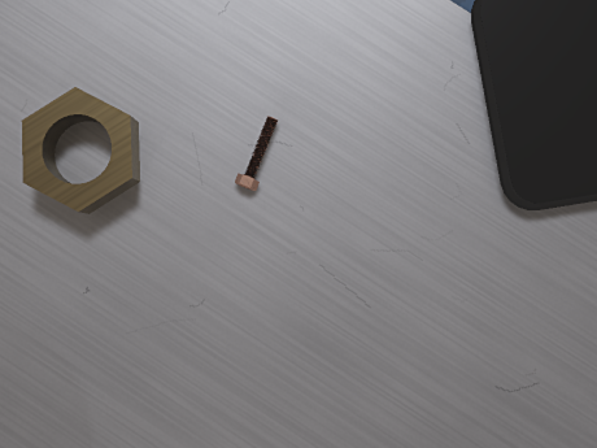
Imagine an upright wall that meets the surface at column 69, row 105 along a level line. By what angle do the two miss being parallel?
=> around 90°
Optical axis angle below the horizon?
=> around 88°
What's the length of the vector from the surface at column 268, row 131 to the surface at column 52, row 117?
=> around 6 cm
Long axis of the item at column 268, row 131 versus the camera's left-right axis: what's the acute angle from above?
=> around 68°
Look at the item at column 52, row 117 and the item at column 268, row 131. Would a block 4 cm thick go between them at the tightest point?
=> no
